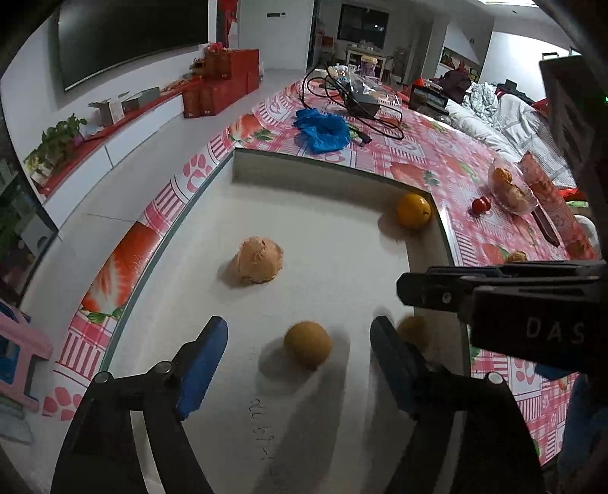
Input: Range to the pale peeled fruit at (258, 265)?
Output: 5.9 inches
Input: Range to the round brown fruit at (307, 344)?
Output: 4.6 inches
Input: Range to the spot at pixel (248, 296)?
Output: 6.1 inches
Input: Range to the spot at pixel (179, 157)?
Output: 47.9 inches
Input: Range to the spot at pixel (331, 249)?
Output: 7.4 inches
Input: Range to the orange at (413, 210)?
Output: 7.5 inches
